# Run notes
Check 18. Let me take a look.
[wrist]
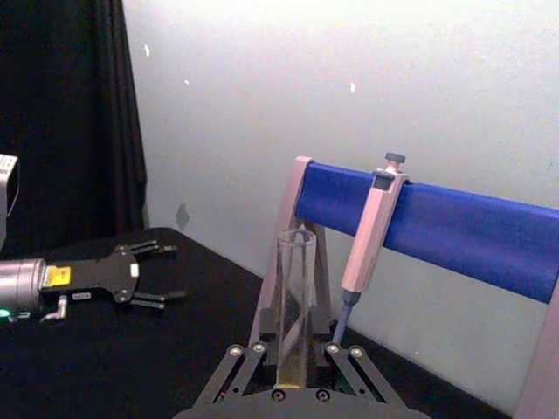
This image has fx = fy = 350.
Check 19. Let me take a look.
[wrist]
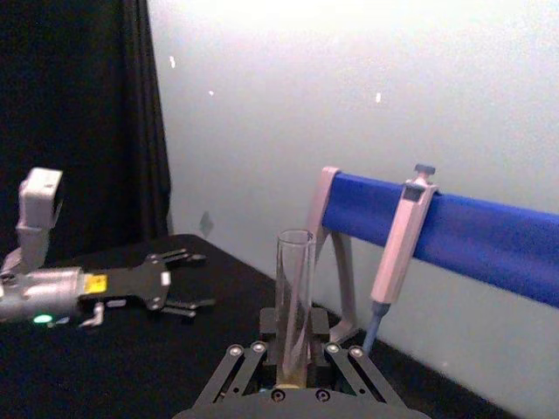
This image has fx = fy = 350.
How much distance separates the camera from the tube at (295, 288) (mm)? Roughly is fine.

136 millimetres

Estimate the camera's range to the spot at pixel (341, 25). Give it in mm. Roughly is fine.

496 millimetres

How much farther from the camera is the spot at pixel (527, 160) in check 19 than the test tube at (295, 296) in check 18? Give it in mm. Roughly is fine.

220 millimetres

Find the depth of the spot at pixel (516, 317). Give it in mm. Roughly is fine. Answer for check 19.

392 millimetres

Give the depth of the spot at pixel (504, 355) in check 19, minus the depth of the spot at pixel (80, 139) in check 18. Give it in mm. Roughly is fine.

-506 millimetres

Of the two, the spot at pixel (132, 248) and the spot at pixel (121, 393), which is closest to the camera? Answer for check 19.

The spot at pixel (121, 393)

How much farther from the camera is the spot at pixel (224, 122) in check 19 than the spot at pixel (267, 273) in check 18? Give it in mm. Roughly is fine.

330 millimetres

